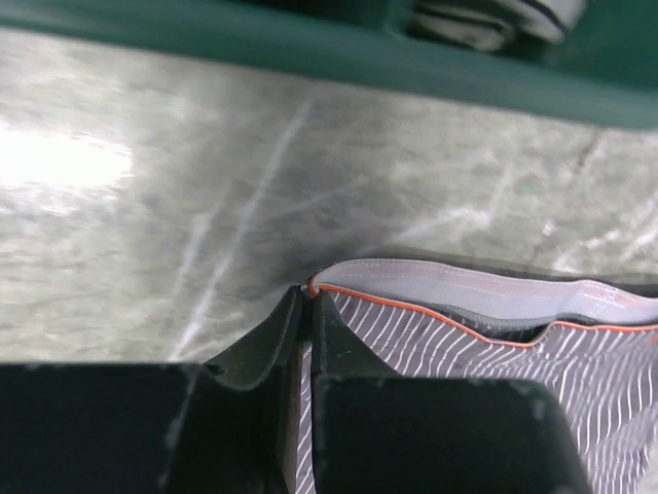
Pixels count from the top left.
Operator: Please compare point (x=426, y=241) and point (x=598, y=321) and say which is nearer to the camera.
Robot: Point (x=426, y=241) is closest.
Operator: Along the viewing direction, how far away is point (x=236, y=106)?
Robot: 4.7 in, roughly.
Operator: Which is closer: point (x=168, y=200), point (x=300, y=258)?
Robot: The closer one is point (x=168, y=200).
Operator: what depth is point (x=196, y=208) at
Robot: That's 5.2 in.
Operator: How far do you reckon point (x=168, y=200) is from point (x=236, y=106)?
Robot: It comes to 1.5 in.
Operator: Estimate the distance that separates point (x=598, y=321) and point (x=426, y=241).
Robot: Roughly 4.9 in.
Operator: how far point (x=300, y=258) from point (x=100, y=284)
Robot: Around 2.7 in, point to point.
